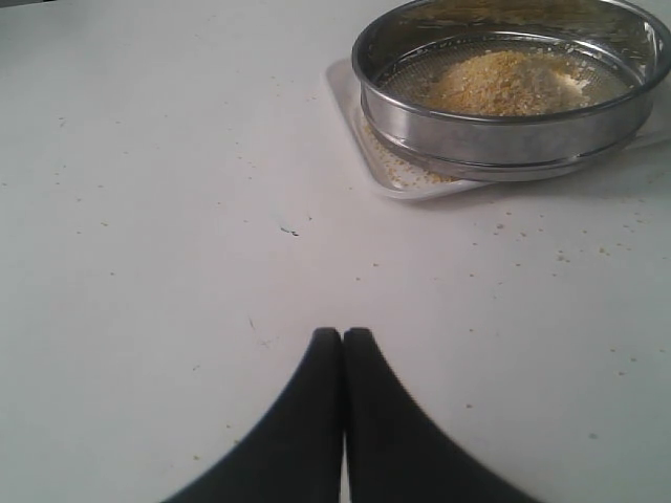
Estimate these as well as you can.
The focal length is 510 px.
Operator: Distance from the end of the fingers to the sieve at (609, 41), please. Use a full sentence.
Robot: The distance separating the sieve at (609, 41) from the fingertips is 383 millimetres.
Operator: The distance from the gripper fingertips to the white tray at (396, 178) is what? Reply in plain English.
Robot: Straight-line range from the fingertips to the white tray at (396, 178): 243 millimetres.
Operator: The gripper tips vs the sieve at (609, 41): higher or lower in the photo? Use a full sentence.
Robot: The gripper tips are lower in the photo.
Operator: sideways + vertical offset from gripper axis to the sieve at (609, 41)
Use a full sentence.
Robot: In the tool frame, pointing the fingers straight at the sieve at (609, 41) calls for a shift of 206 millimetres to the right and 66 millimetres up.
